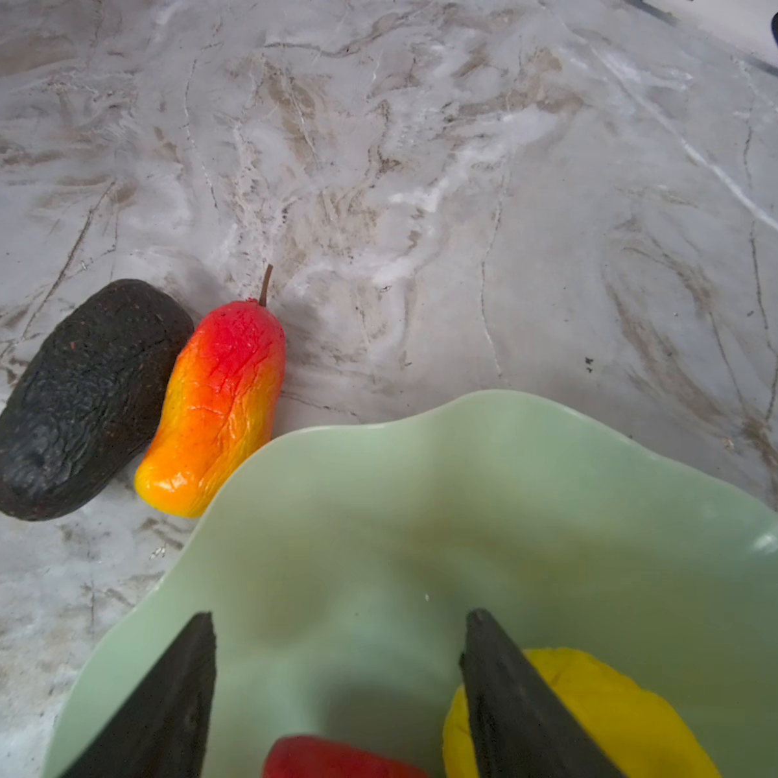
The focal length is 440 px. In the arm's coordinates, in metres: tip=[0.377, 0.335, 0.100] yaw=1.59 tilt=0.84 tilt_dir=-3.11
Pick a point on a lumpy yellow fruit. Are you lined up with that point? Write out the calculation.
Lumpy yellow fruit: at (605, 701)
Where the gripper would land, going straight down: (341, 606)
Gap right in the image: about 0.064 m
Gap up in the image: about -0.017 m
Image right, in the arm's axes = (cos(yaw), sin(yaw)) = (cos(1.59), sin(1.59)) = (-0.019, 1.000)
Image up, in the arm's axes = (-sin(yaw), cos(yaw)) = (-1.000, -0.019)
Move = gap right * image right + gap up * image up = 0.064 * (-0.019, 1.000) + (-0.017) * (-1.000, -0.019) = (0.016, 0.064) m
New position = tip + move = (0.377, 0.335) + (0.016, 0.064) = (0.393, 0.399) m
Length of the move = sqrt(0.016^2 + 0.064^2) = 0.066 m
Lined up (within 0.02 m)? 0.066 >= 0.02, so no
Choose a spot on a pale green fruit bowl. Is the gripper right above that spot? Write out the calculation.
Pale green fruit bowl: at (537, 504)
Where the gripper would land, going straight down: (341, 606)
Gap right in the image: about 0.063 m
Gap up in the image: about 0.029 m
Image right, in the arm's axes = (cos(yaw), sin(yaw)) = (cos(1.59), sin(1.59)) = (-0.019, 1.000)
Image up, in the arm's axes = (-sin(yaw), cos(yaw)) = (-1.000, -0.019)
Move = gap right * image right + gap up * image up = 0.063 * (-0.019, 1.000) + 0.029 * (-1.000, -0.019) = (-0.030, 0.062) m
New position = tip + move = (0.377, 0.335) + (-0.030, 0.062) = (0.347, 0.397) m
Length of the move = sqrt((-0.030)^2 + 0.062^2) = 0.069 m
Lined up (within 0.02 m)? 0.069 >= 0.02, so no
